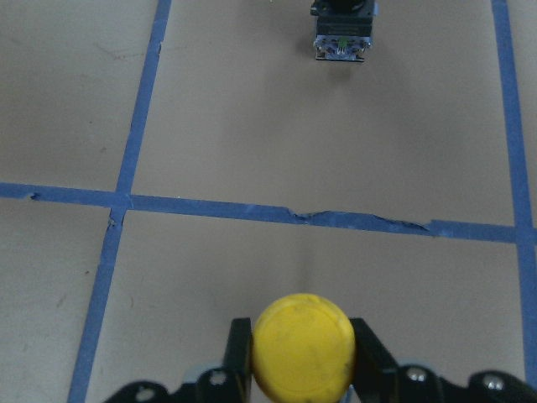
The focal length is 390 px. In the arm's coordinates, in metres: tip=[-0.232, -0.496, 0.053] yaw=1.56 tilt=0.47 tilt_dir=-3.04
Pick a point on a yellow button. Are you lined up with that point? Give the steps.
Yellow button: pixel (304, 346)
Going straight down, the gripper lands at: (299, 343)
Gap right in the picture ~ 0.002 m
Gap up in the picture ~ -0.001 m
Picture right, in the arm's axes = (cos(yaw), sin(yaw)) = (cos(1.56), sin(1.56)) = (0.011, 1.000)
Picture up, in the arm's axes = (-sin(yaw), cos(yaw)) = (-1.000, 0.011)
Move = gap right * picture right + gap up * picture up = 0.002 * (0.011, 1.000) + (-0.001) * (-1.000, 0.011) = (0.001, 0.002) m
Target = tip + move = (-0.232, -0.496) + (0.001, 0.002) = (-0.231, -0.494) m
Length of the move = sqrt(0.001**2 + 0.002**2) = 0.002 m
Lined up (within 0.02 m)? 0.002 < 0.02, so yes
